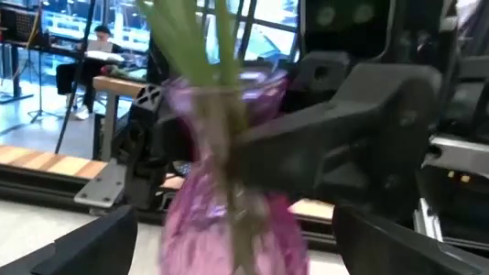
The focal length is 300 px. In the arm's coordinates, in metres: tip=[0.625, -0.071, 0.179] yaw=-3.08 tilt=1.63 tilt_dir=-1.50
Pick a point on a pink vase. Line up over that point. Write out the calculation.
Pink vase: pixel (196, 247)
Going straight down, the gripper lands at: (235, 219)
Offset right in the picture ~ -0.013 m
Offset up in the picture ~ -0.012 m
Picture right, in the arm's axes = (cos(yaw), sin(yaw)) = (cos(-3.08), sin(-3.08)) = (-0.998, -0.062)
Picture up, in the arm's axes = (-sin(yaw), cos(yaw)) = (0.062, -0.998)
Move = offset right * picture right + offset up * picture up = -0.013 * (-0.998, -0.062) + (-0.012) * (0.062, -0.998) = (0.012, 0.013) m
New position = tip + move = (0.625, -0.071) + (0.012, 0.013) = (0.637, -0.058) m
Distance to move = sqrt(0.012**2 + 0.013**2) = 0.018 m
Lined up before moving (within 0.02 m)? 0.018 < 0.02, so yes
